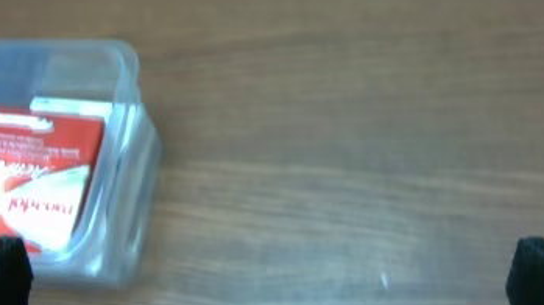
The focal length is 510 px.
The remaining forward travel before the fingers are even with the red packet @ <22, 193> is 16.2 cm.
Compared with the jaws, the red packet @ <22, 193> is off to the left.
